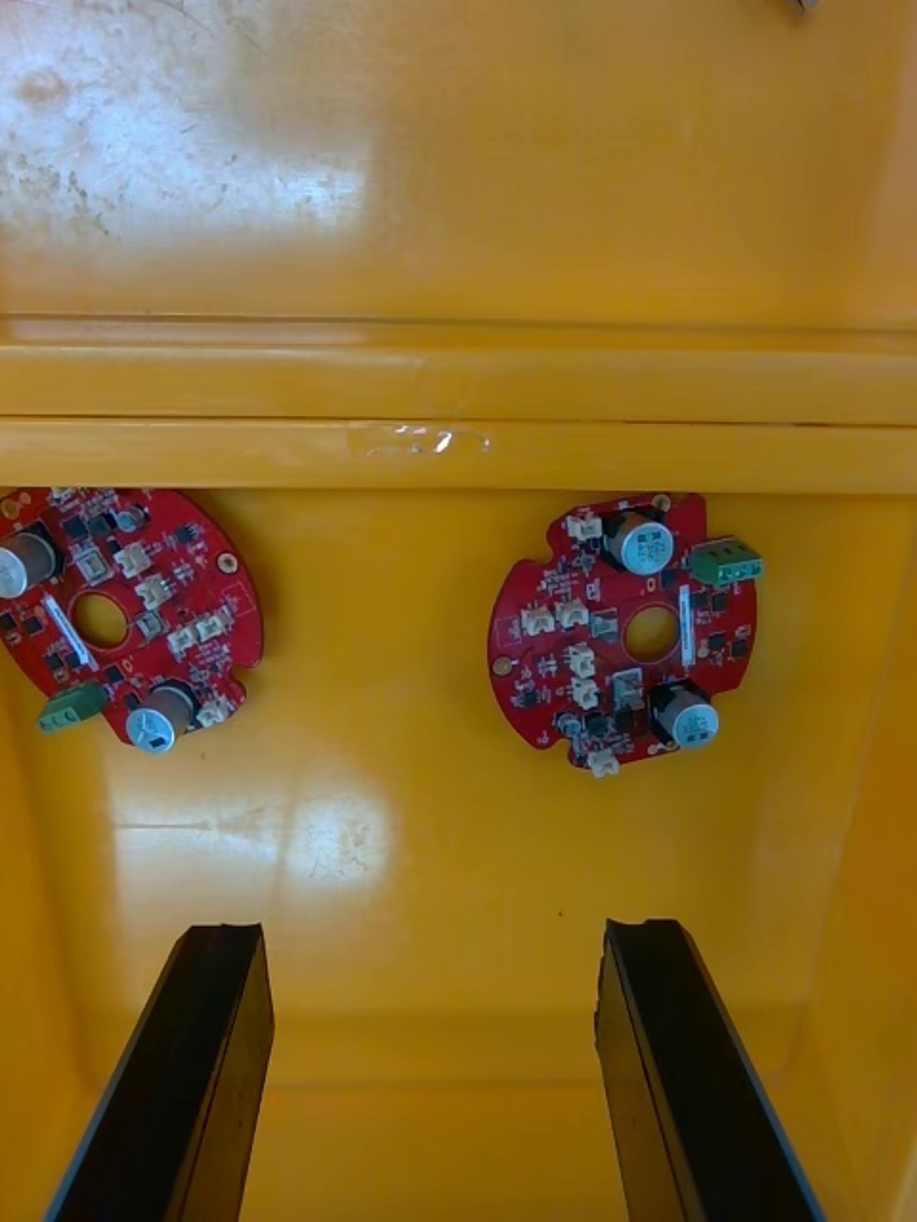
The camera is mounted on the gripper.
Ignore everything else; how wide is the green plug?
2.2 cm
